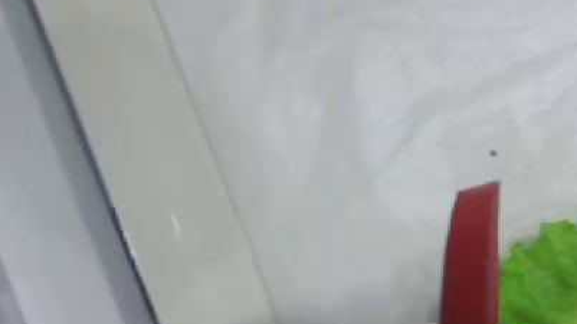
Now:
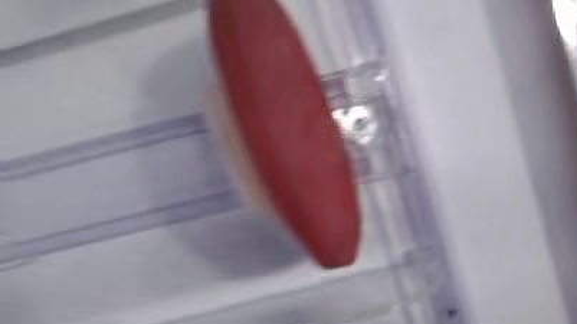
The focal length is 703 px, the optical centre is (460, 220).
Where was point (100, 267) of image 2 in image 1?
out of view
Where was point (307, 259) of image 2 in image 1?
out of view
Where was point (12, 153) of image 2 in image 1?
out of view
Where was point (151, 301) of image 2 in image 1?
out of view
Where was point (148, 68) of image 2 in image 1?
out of view
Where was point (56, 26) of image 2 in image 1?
out of view
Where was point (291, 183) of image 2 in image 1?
out of view
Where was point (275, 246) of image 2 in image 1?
out of view
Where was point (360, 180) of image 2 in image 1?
out of view
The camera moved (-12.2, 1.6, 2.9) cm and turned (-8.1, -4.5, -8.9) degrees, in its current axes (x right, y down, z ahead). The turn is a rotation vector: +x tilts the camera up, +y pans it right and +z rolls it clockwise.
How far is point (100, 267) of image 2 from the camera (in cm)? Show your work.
Match in image 1: out of view, so can't triangulate
Depth by eye ≈ 25.6 cm
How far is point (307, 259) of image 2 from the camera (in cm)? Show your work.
Match in image 1: out of view, so can't triangulate
Depth by eye ≈ 25.1 cm
